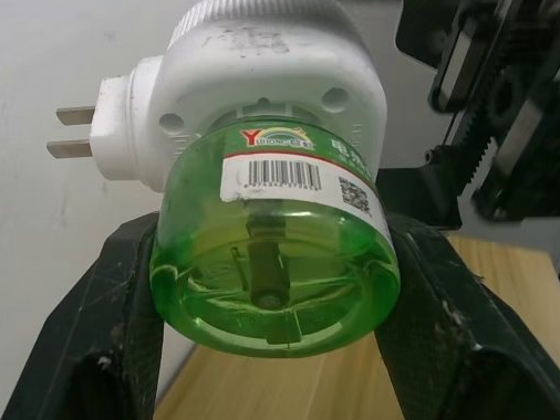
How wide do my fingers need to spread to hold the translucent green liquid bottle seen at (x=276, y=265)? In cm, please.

3.7 centimeters

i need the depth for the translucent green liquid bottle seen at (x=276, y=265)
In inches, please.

2.6 inches

